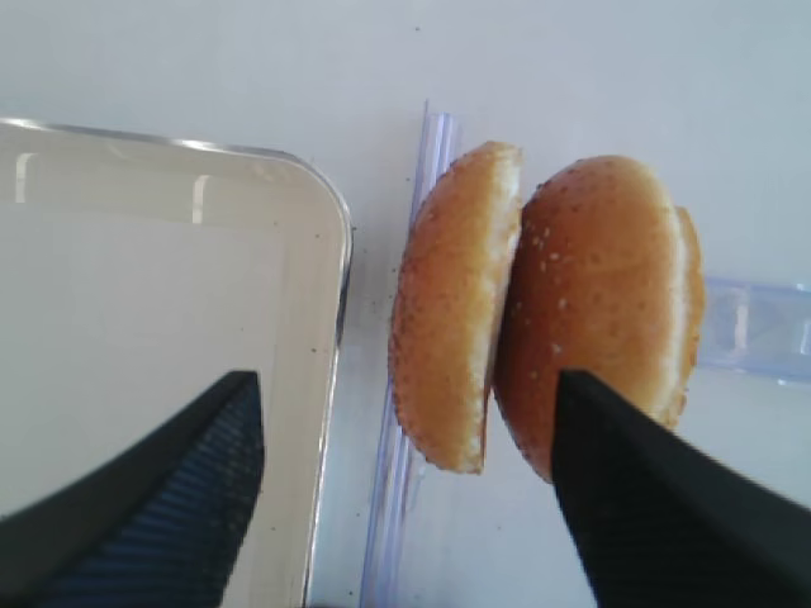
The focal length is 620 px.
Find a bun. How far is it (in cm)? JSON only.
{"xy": [458, 259], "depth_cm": 13.6}
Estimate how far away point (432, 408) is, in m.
0.146
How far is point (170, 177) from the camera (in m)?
0.234
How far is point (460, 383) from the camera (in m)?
0.139
